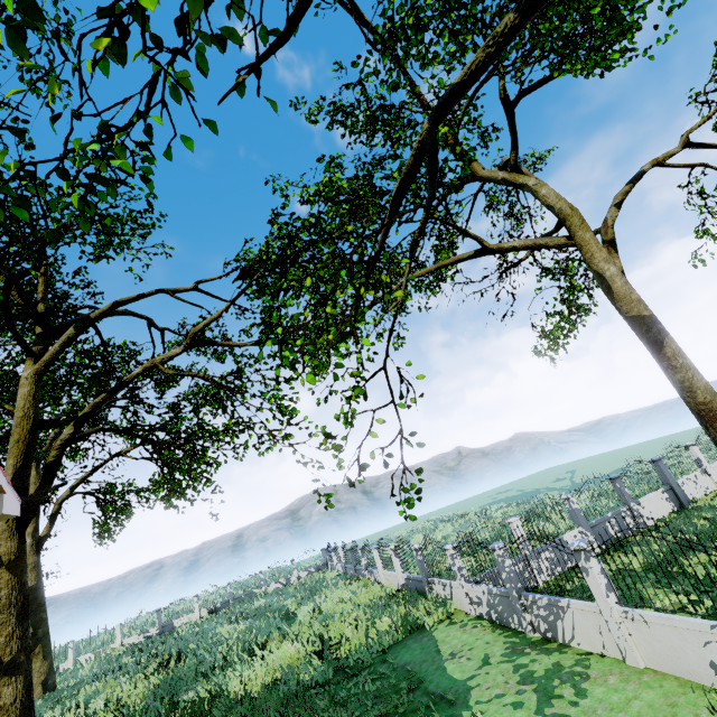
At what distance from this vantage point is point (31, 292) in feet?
64.0

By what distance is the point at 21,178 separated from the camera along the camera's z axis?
37.5 ft

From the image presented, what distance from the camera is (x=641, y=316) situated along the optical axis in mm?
13508

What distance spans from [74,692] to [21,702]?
16.7 metres

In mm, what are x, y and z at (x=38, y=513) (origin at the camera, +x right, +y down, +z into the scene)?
(-23531, 11415, 26375)

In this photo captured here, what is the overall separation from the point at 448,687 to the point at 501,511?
29.9m

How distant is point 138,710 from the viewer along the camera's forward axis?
14242 millimetres

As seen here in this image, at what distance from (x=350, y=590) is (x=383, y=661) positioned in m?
12.3

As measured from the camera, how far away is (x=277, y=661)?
46.0ft

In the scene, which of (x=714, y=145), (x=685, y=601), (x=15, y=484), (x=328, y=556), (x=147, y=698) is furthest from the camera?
(x=328, y=556)

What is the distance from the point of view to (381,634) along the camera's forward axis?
42.1ft

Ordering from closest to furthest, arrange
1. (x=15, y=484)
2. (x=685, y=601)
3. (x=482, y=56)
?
1. (x=482, y=56)
2. (x=685, y=601)
3. (x=15, y=484)

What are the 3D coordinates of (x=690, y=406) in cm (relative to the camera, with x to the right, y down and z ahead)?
(1182, 169, 1276)

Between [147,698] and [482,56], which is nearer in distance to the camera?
[482,56]

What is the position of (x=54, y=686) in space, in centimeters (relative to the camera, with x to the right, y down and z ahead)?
(-1950, 2101, 2298)

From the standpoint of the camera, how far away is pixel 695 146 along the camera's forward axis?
17.3 meters

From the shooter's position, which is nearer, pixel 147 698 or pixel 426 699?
pixel 426 699

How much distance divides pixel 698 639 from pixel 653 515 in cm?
1327

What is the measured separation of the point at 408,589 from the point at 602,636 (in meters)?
10.3

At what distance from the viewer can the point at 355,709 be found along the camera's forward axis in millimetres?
9258

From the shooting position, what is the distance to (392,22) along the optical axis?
834 centimetres

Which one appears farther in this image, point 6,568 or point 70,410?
point 70,410

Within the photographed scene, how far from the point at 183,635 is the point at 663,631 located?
28.7 metres
